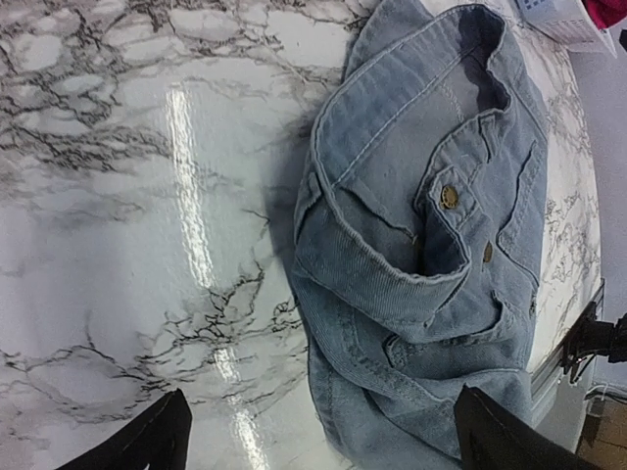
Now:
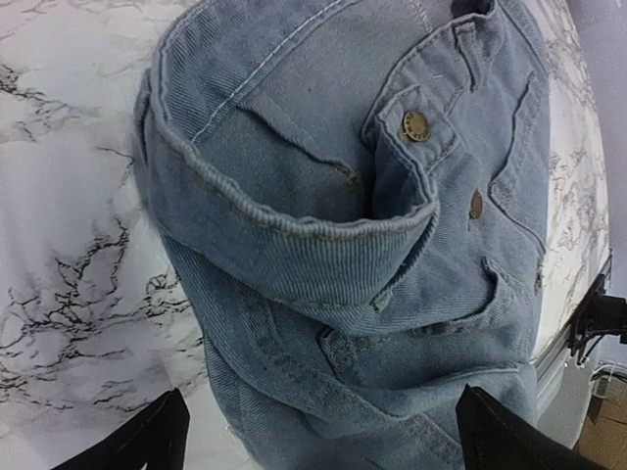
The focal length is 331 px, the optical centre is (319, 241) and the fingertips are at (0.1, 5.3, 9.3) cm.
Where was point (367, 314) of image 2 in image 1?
[421, 329]
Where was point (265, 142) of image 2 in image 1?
[356, 212]
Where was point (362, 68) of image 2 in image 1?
[416, 153]
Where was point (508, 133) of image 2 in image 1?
[513, 193]
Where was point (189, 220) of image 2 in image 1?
[335, 267]
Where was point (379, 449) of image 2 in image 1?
[422, 426]
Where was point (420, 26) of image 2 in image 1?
[455, 118]
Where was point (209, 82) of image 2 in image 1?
[326, 170]
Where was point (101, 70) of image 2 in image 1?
[242, 149]
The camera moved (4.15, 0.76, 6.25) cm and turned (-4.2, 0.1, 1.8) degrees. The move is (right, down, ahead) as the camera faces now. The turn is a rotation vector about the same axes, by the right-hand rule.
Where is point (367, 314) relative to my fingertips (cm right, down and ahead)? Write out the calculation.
Same point in image 1: (421, 329)
Lens distortion: too large to triangulate
Estimated depth ≈ 11.7 cm
Right of the camera = (x − centre x) × depth / focal length = (367 − 319) × 11.7 / 331 = 1.7 cm
Down from the camera = (y − centre y) × depth / focal length = (314 − 241) × 11.7 / 331 = 2.6 cm
Offset = (right, down, depth) − fingertips = (1.7, 2.6, 11.7) − (0.1, 5.3, 9.3) = (1.6, -2.7, 2.4) cm
If I closed now, would that point be between the fingertips? no
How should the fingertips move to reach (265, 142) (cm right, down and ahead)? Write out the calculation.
Same point in image 1: (356, 212)
Lens distortion: small
With the camera's turn undone = (356, 212) rotated by (4.2, -0.1, -1.8) degrees = (354, 186)
Disparity in x = 354 − 265 = 89 px
Pixels from centre = 354 − 319 = 35 px
Depth = (focal length × move right − pixels from centre × move ahead) / disparity = (331 × 4.15 − 35 × 6.25) / 89 = (1373.65 − 218.75) / 89 = 1154.9 / 89 = 13.0 cm
Right of the camera ≈ -2.2 cm
Down from the camera ≈ -4.0 cm
Offset = (right, down, depth) − fingertips = (-2.2, -4.0, 13.0) − (0.1, 5.3, 9.3) = (-2.3, -9.3, 3.7) cm
If I closed now, would that point be between the fingertips? no
